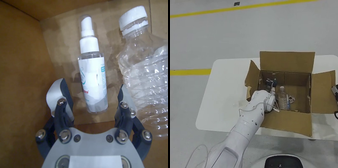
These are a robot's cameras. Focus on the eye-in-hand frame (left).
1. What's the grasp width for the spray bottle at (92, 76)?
3.5 centimeters
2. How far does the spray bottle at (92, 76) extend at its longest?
12.9 centimeters
